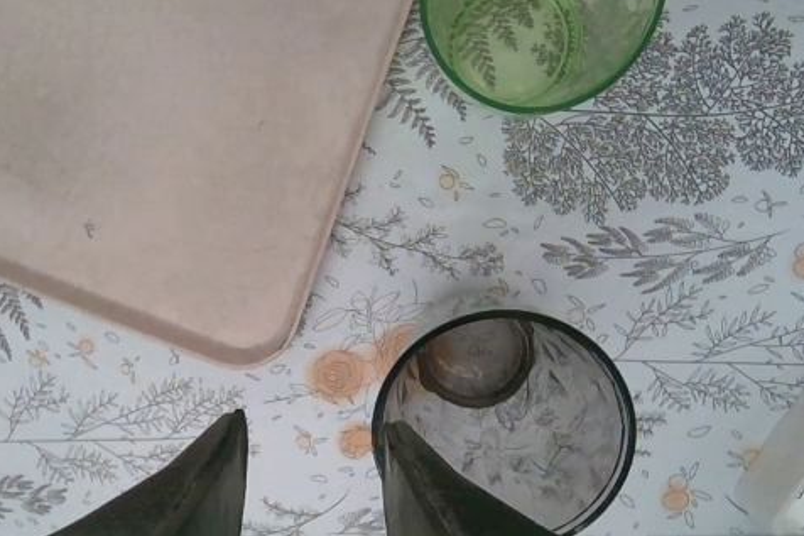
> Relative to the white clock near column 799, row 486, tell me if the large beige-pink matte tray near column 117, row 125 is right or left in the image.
left
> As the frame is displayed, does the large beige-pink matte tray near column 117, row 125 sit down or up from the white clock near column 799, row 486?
up
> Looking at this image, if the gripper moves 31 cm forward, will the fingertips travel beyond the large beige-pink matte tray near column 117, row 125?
yes
